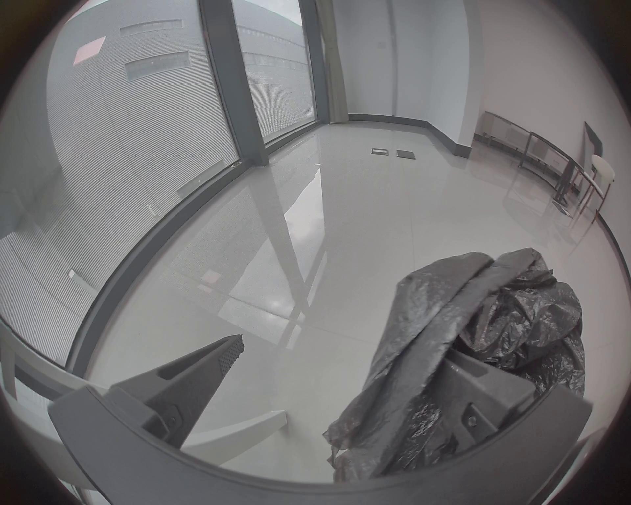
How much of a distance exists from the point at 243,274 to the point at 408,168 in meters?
0.94

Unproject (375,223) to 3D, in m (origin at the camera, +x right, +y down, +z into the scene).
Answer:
(0.189, -0.092, 0.524)

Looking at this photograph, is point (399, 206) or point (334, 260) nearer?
point (334, 260)

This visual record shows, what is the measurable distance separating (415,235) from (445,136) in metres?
1.44

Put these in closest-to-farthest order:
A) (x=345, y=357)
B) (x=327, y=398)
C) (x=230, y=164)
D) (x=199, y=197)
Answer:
(x=327, y=398)
(x=345, y=357)
(x=199, y=197)
(x=230, y=164)

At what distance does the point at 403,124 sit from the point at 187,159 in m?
2.46

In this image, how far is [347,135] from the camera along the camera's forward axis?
1.34 meters

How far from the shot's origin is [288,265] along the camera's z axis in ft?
1.47

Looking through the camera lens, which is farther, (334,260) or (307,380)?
(334,260)

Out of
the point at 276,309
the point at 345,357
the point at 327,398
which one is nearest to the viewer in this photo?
the point at 327,398

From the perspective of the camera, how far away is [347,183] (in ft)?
2.31

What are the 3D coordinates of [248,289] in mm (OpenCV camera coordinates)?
(-171, 94, 410)

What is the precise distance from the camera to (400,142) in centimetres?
114.0

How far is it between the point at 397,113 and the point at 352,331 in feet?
8.81

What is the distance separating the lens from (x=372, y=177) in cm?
73.9

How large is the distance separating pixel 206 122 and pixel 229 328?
0.99 m

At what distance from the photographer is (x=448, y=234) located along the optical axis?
461 mm

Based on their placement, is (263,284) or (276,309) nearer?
(276,309)

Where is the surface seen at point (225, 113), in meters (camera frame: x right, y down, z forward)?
(-0.520, -0.796, 0.737)

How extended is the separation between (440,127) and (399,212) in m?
1.60

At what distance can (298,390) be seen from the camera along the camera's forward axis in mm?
256

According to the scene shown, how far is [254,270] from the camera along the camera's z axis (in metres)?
0.45

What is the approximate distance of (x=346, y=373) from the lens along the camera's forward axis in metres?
0.27
